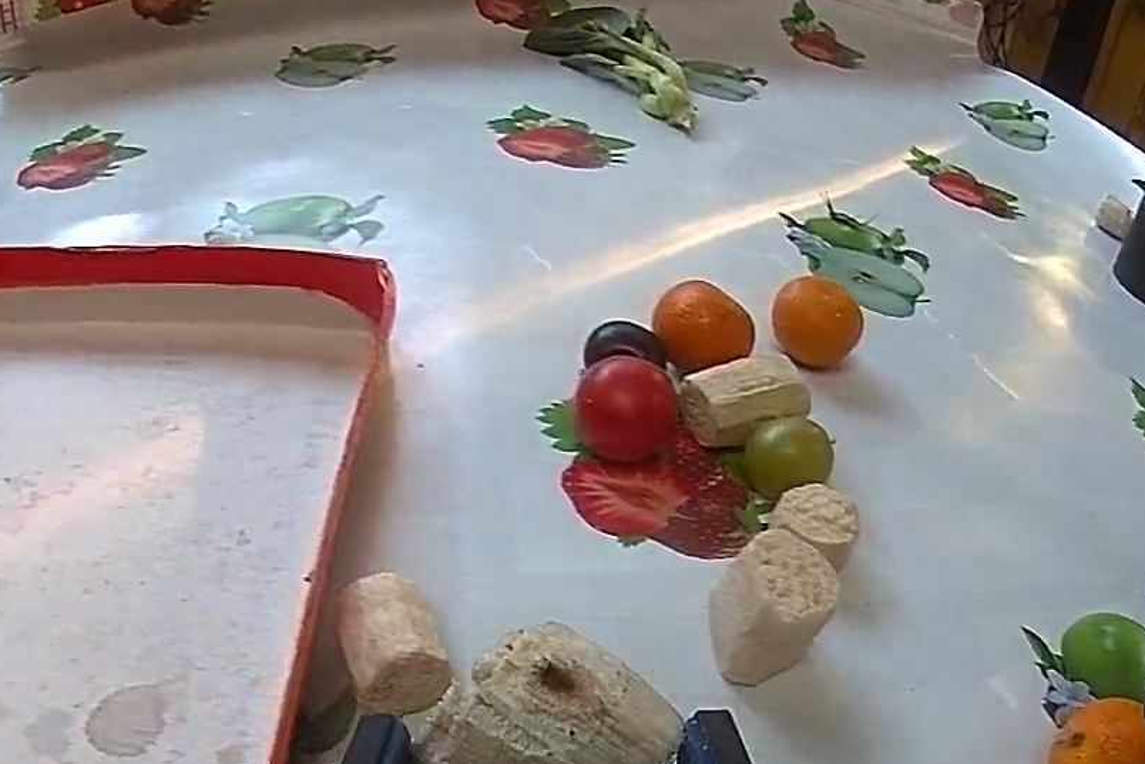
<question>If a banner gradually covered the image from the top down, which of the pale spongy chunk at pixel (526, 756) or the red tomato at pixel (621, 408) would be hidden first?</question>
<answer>the red tomato</answer>
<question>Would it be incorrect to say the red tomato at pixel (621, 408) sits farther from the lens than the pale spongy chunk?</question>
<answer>no</answer>
